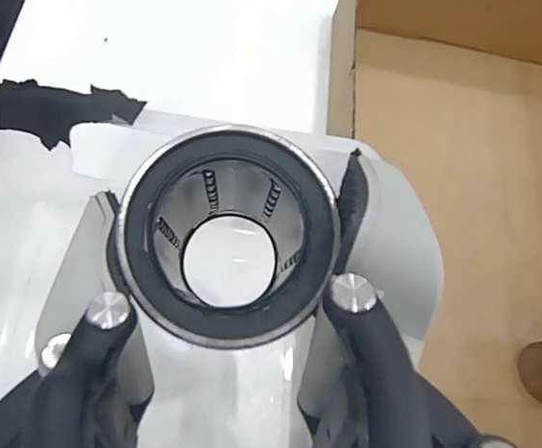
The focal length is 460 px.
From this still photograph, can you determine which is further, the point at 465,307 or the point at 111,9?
the point at 111,9

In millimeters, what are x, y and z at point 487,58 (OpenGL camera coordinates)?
(179, 138, -378)

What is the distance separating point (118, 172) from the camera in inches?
9.59

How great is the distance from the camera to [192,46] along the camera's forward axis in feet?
1.11

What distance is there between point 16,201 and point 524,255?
1.098ft

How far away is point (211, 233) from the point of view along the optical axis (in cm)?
28.8

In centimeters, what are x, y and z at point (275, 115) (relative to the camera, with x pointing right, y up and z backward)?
(0.0, 7.8, -33.1)

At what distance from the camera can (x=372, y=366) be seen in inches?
3.11

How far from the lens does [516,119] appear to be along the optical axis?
36.1 centimetres

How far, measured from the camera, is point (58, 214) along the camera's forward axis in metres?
0.28

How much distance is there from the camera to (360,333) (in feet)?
0.28

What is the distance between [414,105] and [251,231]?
164 millimetres

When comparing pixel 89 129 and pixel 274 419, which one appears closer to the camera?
pixel 89 129

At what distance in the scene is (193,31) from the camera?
34.4cm

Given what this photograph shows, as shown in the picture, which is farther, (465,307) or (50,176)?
(465,307)

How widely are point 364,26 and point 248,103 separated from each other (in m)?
0.12

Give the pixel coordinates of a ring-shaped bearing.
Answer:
(229, 245)

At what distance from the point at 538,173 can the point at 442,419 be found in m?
0.32
